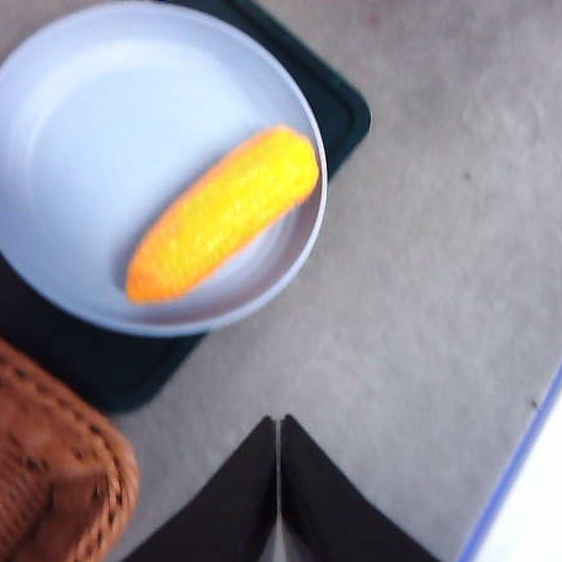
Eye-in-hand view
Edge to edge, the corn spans 47 mm.
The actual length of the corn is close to 141 mm.
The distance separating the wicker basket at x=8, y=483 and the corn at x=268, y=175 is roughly 221 mm.
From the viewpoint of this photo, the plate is 366 mm away.
